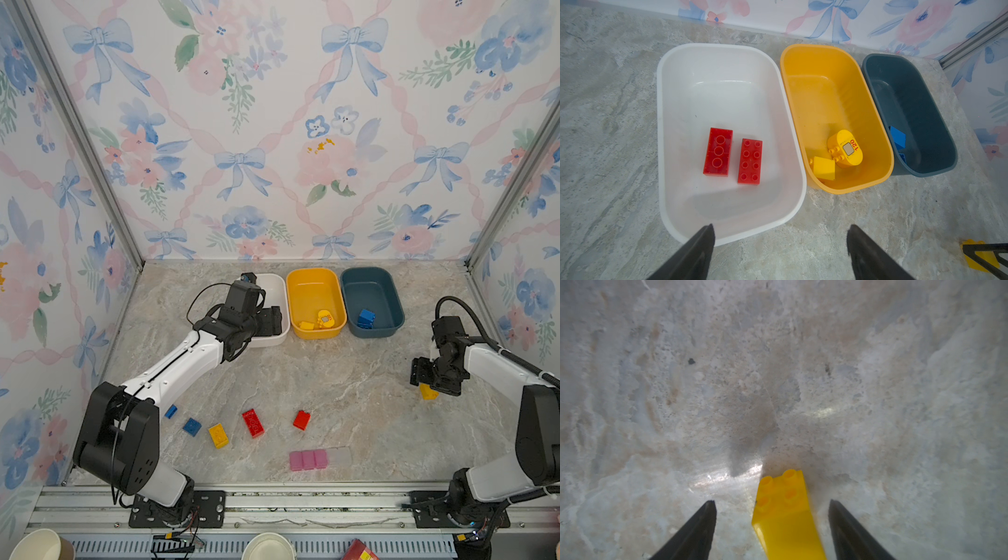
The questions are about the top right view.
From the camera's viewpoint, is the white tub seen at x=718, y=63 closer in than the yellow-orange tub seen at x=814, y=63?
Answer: Yes
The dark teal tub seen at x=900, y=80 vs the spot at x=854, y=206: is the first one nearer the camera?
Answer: No
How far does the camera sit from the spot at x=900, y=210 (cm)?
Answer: Around 31.0 cm
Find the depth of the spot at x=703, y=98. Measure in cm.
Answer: Around 26.6 cm
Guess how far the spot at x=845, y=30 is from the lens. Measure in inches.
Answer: Around 16.3 in
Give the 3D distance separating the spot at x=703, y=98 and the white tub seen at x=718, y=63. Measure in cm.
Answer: Around 5.8 cm
